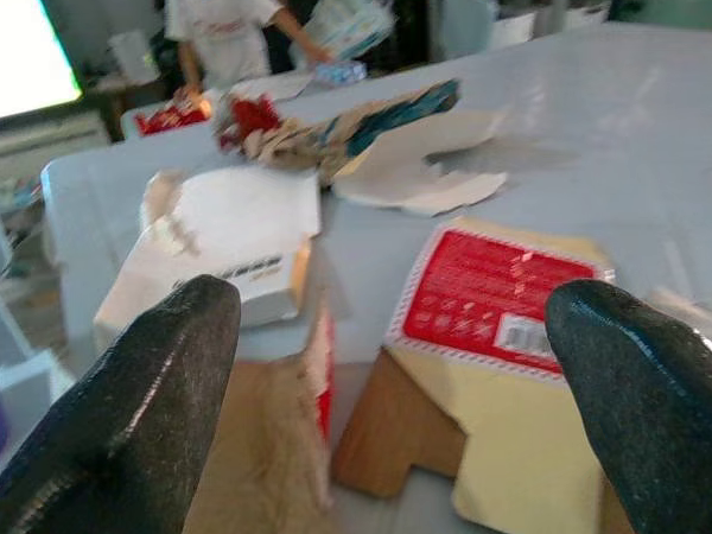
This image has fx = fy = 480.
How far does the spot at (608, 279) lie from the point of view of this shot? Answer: 20.9 centimetres.
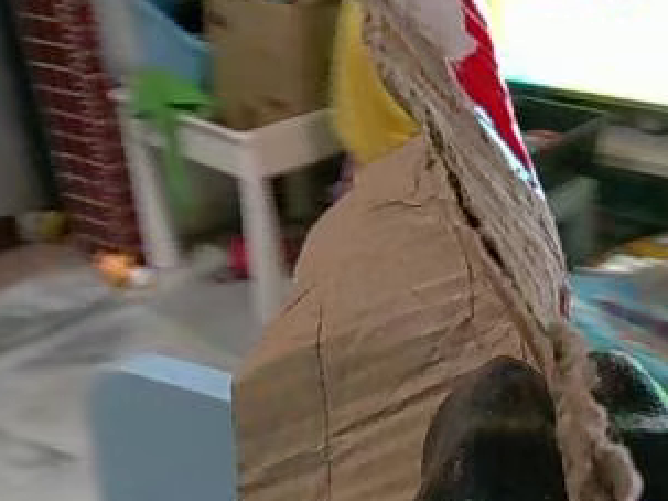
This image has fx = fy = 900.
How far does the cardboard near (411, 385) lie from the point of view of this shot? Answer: 13.1 centimetres.
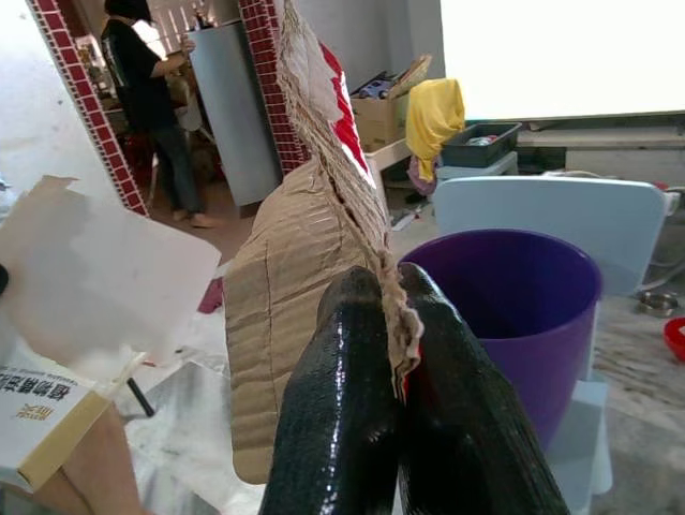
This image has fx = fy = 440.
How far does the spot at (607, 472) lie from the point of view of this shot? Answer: 82.9 centimetres.
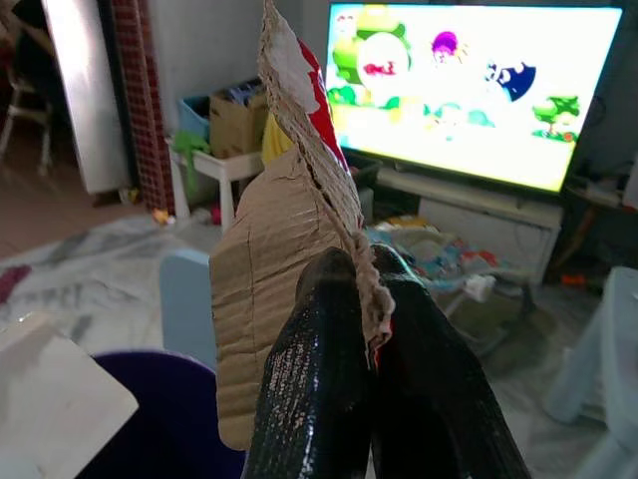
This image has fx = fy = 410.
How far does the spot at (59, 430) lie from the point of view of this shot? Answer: 29.9 centimetres.
